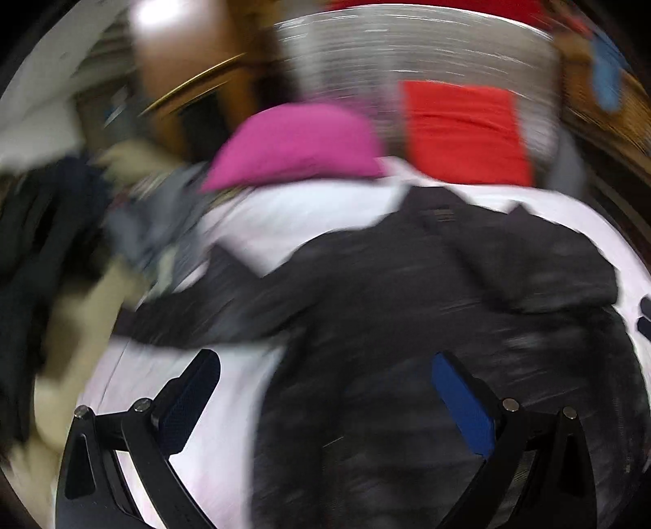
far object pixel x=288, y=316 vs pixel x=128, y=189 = Pixel x=128, y=189.
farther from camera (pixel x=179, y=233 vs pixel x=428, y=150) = Pixel x=428, y=150.
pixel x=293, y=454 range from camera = 7.0 inches.
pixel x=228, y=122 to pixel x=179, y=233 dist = 17.1 inches.
